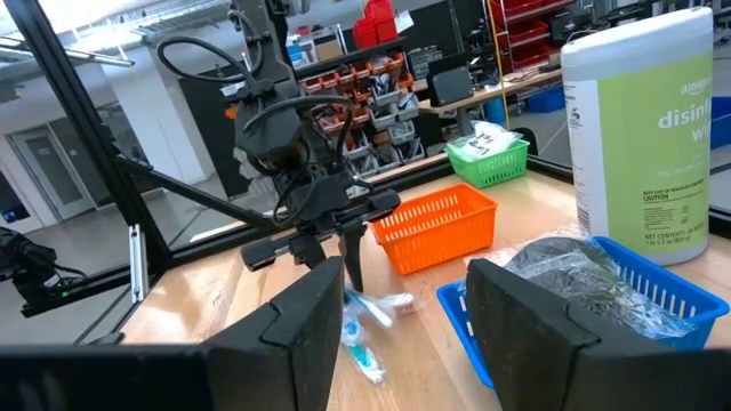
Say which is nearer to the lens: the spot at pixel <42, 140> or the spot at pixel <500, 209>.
The closer one is the spot at pixel <500, 209>.
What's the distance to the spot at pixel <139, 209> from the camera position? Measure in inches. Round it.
About 27 in from the camera.
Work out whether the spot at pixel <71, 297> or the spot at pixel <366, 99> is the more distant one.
The spot at pixel <366, 99> is farther.
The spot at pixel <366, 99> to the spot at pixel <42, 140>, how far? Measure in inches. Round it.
I get 163 in.
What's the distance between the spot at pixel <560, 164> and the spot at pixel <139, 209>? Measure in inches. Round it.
About 30 in.
